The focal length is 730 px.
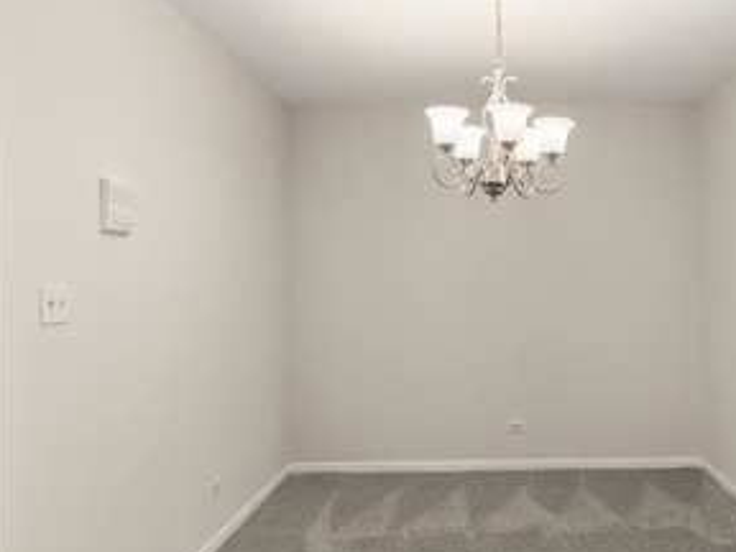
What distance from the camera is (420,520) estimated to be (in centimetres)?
430

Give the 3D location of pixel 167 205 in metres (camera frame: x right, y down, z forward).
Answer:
(-0.89, -0.32, 3.52)

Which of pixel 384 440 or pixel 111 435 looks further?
pixel 384 440

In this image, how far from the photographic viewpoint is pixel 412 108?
17.8 feet

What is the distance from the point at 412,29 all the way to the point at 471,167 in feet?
3.38

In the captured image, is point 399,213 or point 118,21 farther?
point 399,213

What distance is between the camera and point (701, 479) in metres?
4.80

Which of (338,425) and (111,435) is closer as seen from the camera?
(111,435)

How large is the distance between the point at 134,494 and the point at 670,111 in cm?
435

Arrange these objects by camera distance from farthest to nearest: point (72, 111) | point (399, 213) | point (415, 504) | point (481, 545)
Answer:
point (399, 213), point (415, 504), point (481, 545), point (72, 111)

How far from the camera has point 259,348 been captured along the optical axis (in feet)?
15.9

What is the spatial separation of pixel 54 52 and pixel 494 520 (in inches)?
128

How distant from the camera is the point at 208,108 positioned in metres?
4.00

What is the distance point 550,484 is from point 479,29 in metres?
3.04

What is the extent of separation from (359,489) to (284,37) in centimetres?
293

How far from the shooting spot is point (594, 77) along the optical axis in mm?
4546

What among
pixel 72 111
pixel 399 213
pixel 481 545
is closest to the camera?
pixel 72 111

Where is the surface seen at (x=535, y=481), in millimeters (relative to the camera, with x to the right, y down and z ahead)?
(1184, 1439, 4949)

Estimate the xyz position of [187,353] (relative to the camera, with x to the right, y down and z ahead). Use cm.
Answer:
(-85, 38, 373)

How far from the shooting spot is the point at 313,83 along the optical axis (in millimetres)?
4893

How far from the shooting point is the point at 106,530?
116 inches

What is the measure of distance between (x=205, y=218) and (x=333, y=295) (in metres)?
1.69

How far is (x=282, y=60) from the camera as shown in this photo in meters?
4.41
